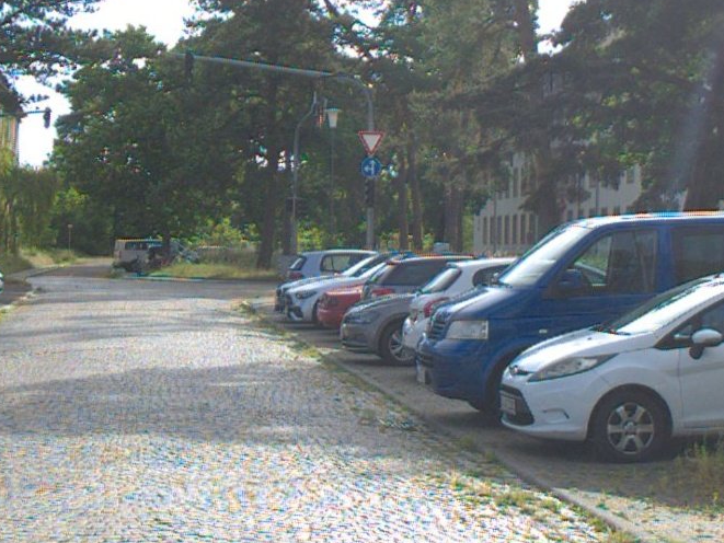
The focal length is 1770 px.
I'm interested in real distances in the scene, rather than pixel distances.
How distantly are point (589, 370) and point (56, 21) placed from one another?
46702 mm

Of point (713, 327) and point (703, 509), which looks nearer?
point (703, 509)

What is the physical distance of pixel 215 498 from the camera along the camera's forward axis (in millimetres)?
10879

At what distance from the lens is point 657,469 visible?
538 inches

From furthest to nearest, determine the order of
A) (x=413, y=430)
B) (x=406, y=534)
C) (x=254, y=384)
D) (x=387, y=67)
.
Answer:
(x=387, y=67) > (x=254, y=384) > (x=413, y=430) > (x=406, y=534)

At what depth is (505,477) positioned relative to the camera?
13295 mm

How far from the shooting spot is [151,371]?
21.6 metres

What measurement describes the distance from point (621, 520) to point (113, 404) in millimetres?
7482

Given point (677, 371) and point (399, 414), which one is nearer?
point (677, 371)

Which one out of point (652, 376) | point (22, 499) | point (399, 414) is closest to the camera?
point (22, 499)

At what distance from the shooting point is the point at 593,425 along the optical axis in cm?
1425

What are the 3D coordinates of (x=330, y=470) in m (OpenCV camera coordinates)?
(-0.24, 1.38, 12.90)

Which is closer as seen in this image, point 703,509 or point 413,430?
point 703,509

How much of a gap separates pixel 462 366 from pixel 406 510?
5987 mm

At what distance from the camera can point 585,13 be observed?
1682 inches

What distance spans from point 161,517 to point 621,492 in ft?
12.3

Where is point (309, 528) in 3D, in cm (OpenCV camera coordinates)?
(-29, 136, 985)

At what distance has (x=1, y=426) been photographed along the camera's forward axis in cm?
1497

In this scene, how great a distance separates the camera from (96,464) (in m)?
12.4

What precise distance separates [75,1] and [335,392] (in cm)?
4174

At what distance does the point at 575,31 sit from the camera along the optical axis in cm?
4223

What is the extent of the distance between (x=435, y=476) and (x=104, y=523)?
368 cm

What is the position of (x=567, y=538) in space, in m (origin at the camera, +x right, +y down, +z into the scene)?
(1.20, 1.49, 10.47)
